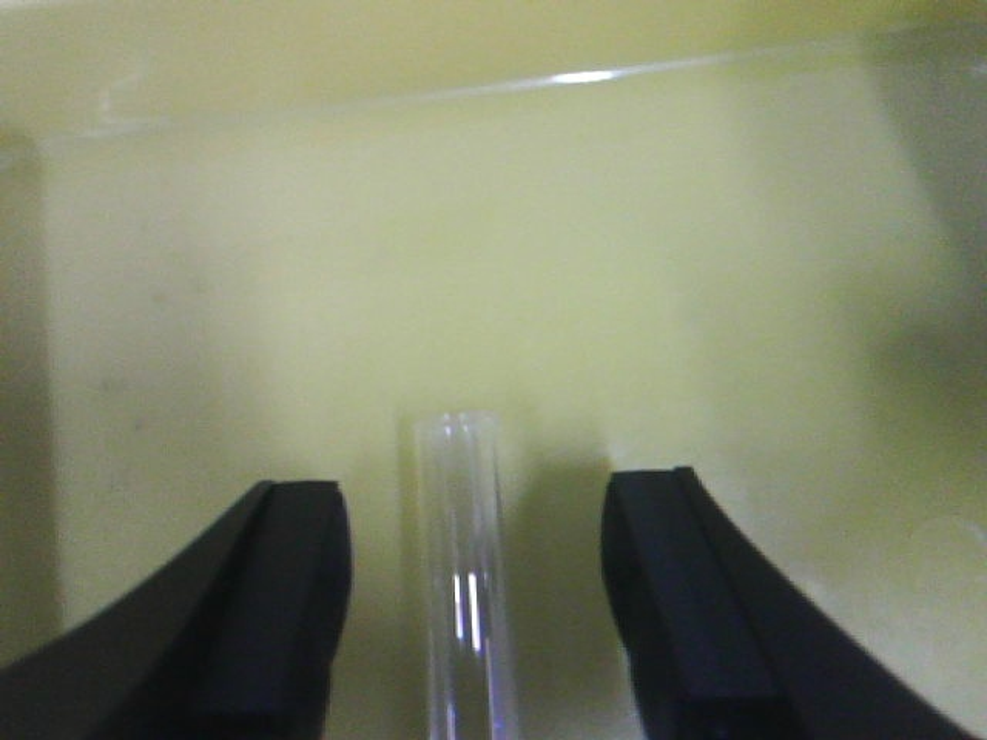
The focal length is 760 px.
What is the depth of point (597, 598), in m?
0.13
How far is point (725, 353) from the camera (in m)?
0.14
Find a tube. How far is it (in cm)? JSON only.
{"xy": [471, 677], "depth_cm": 12.8}
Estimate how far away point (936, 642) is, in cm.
12.9
